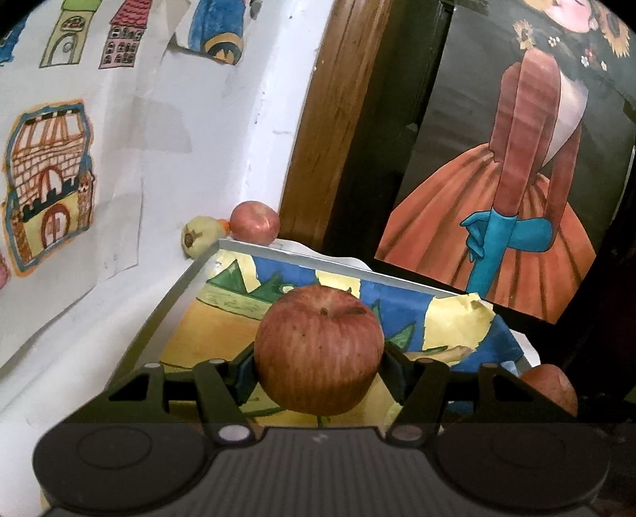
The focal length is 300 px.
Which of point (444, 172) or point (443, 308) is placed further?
point (444, 172)

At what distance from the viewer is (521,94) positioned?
0.430 metres

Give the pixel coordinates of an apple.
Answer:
[318, 350]

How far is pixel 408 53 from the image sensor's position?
452 mm

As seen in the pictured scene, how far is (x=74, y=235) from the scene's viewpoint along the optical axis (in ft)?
0.516

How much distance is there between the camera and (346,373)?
112 mm

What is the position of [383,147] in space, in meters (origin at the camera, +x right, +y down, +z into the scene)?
(0.131, -0.266, 0.559)

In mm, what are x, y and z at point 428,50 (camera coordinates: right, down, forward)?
(222, -460, 440)

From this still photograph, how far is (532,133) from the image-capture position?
1.520ft

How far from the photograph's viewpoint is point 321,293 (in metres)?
0.137

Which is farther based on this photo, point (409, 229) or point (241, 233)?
point (409, 229)

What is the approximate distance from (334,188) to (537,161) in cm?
48.7

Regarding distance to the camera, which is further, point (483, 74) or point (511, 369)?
point (483, 74)

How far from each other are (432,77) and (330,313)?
1.915 ft

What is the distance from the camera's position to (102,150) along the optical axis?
0.519 feet

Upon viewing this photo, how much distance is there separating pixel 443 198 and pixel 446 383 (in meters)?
0.584

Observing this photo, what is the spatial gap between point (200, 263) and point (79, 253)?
13.0cm

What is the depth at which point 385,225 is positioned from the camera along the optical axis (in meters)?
0.641
